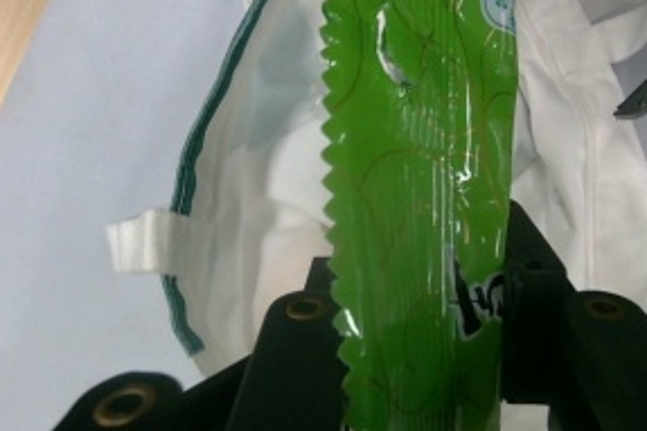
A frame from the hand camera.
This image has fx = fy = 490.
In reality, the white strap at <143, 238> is 0.022m wide.
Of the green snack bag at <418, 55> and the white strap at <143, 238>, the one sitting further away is the white strap.
